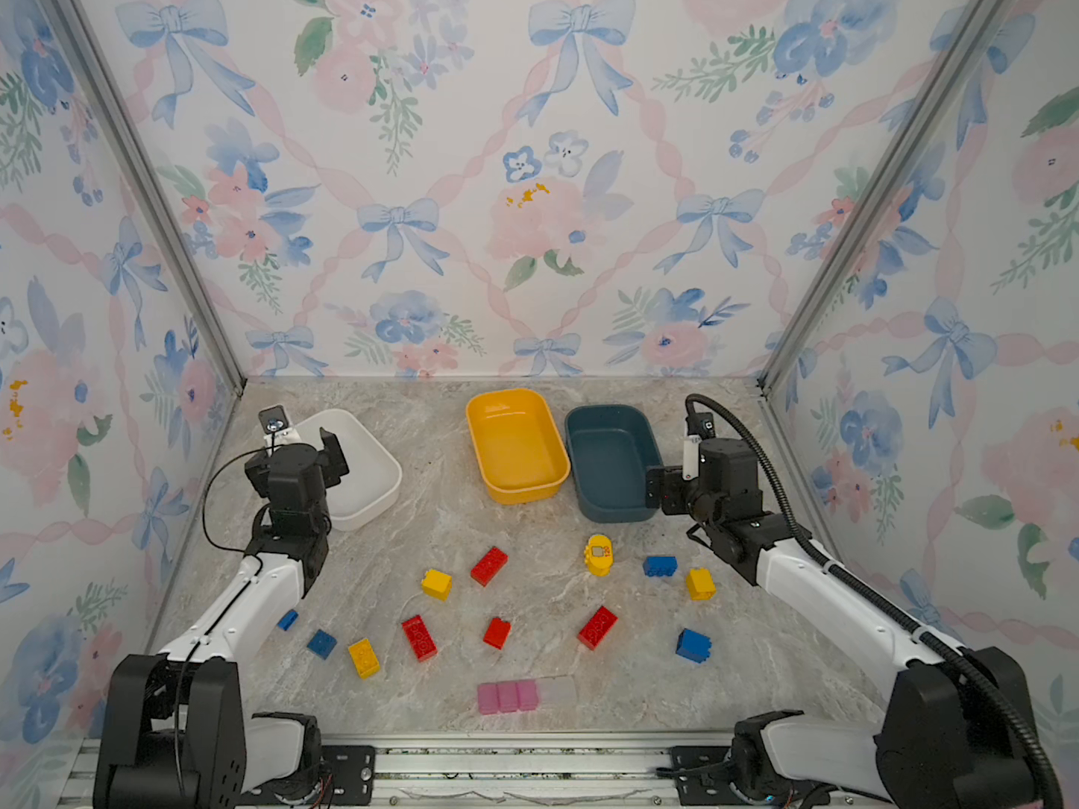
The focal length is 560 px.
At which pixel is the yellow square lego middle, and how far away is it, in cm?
(435, 584), 90.9 cm
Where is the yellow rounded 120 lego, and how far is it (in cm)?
(599, 547), 94.5 cm
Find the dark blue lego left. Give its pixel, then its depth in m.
(322, 643), 0.858 m
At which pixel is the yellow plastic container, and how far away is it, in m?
(517, 441), 1.167 m
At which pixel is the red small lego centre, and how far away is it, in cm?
(498, 630), 88.1 cm
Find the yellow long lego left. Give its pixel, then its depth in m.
(362, 650), 0.848 m
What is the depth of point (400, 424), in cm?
115.7
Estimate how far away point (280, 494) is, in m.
0.644
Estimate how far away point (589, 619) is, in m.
0.883
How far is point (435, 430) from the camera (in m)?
1.149
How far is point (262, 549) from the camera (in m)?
0.629
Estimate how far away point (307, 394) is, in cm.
121.1
